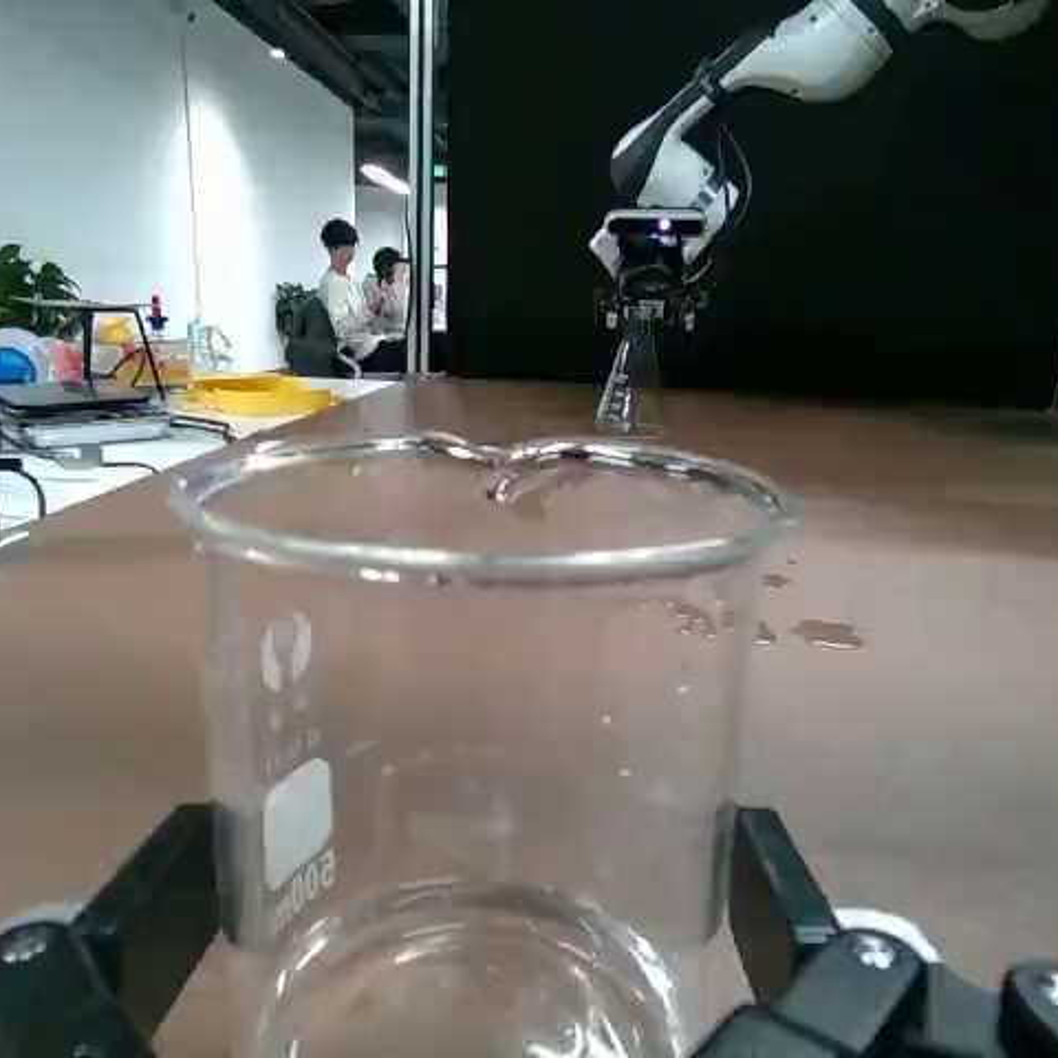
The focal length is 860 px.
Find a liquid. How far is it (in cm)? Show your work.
Pixel: (450, 968)
Edges: (281, 969), (666, 969)
Apparent span = 666 - 281 = 385 px
True span ≈ 7.5 cm
Distance = focal length · true span / apparent span = 860 · 7.5 / 385 = 16.8 cm
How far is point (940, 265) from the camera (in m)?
1.47
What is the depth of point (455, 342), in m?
1.57
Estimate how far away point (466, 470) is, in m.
0.21
